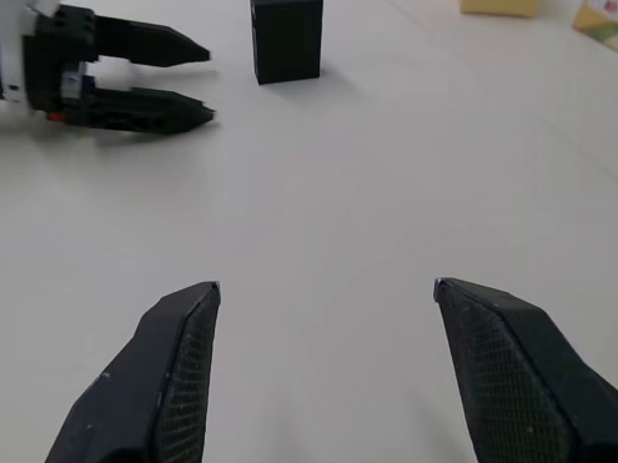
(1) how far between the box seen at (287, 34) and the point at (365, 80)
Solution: 2.5 in
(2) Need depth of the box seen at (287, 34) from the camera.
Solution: 12.8 in
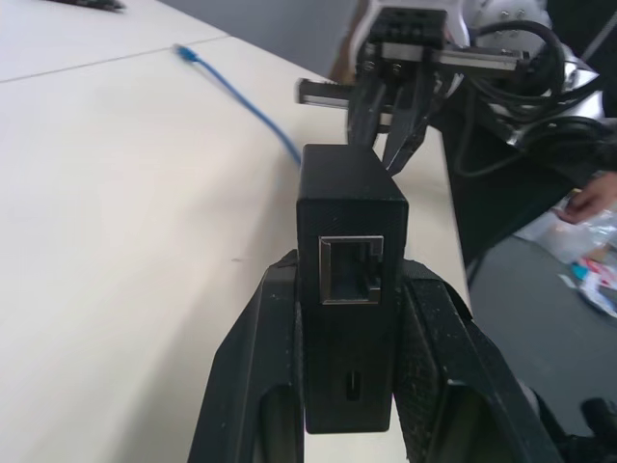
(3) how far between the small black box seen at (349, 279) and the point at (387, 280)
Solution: 0.3 in
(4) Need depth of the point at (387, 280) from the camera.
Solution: 2.8 in
